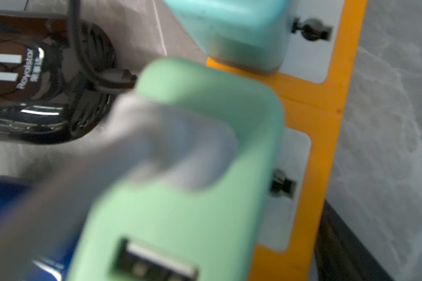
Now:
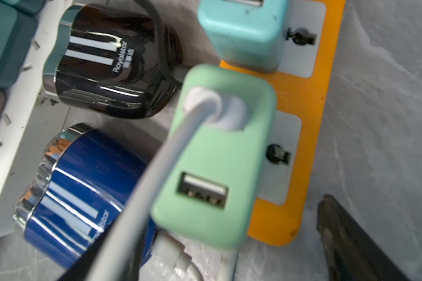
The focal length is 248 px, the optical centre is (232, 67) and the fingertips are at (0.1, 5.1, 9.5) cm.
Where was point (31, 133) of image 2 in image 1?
out of view
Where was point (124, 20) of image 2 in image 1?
[31, 24]
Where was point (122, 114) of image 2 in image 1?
[42, 140]
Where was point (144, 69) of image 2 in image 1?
[64, 81]
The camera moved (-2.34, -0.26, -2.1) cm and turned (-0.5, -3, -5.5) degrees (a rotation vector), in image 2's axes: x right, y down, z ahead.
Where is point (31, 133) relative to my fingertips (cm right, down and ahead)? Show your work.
Same point in image 1: out of view, so can't triangulate
Depth ≈ 14.1 cm
Right of the camera ≈ -11.4 cm
Down from the camera ≈ 3.5 cm
From the fingertips = (right, down, depth) − fingertips = (-11.4, 3.5, 14.1) − (0.1, 5.1, 9.5) = (-11.5, -1.6, 4.6) cm
Between the fingers? no
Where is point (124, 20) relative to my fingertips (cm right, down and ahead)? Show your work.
Same point in image 1: (31, 24)
Lens distortion: small
With the camera's turn undone = (31, 24) rotated by (0.5, 3, 5.5) degrees = (56, 6)
Parallax in x = 56 − 124 = -68 px
Pixels from centre = 56 − 232 = -176 px
Depth = (focal length × move right − pixels from centre × move ahead) / parallax = (248 × (-2.34) − (-176) × (-2.1)) / (-68) = (-580.32 − 369.6) / (-68) = -949.92 / (-68) = 14.0 cm
Right of the camera ≈ -6.1 cm
Down from the camera ≈ -2.5 cm
From the fingertips = (right, down, depth) − fingertips = (-6.1, -2.5, 14.0) − (0.1, 5.1, 9.5) = (-6.2, -7.6, 4.5) cm
Between the fingers? no
